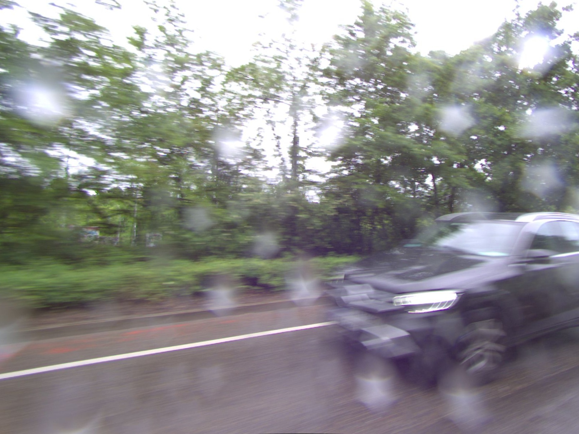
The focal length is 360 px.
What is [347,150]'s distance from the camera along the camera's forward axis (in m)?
8.96

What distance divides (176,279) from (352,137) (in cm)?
486

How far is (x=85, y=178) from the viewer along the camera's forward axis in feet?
29.7

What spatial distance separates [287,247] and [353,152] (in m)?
2.93

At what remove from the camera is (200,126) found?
26.1ft

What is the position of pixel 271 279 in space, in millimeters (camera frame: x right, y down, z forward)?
(-317, 1078, 6441)

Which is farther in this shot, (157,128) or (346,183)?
(346,183)

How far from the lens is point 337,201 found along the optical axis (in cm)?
821

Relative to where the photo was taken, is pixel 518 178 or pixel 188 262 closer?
pixel 188 262

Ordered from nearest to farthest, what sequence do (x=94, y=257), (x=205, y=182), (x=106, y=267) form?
1. (x=106, y=267)
2. (x=94, y=257)
3. (x=205, y=182)

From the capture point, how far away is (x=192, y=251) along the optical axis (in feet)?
23.5

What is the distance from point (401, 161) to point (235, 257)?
5298 mm

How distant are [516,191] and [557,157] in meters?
1.78

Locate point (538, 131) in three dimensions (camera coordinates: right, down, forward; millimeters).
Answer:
(6531, -2148, 9135)

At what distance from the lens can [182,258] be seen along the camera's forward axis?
269 inches

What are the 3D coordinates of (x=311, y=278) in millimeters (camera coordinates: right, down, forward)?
(424, 1155, 6907)

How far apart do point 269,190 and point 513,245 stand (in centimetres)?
487

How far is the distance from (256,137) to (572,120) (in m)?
9.80

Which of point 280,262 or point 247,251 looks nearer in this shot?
point 280,262

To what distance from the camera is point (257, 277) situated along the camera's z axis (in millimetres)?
6582

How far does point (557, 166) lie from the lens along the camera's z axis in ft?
30.1

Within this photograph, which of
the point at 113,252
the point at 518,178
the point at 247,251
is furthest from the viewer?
the point at 518,178

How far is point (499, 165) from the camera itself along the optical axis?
9359mm
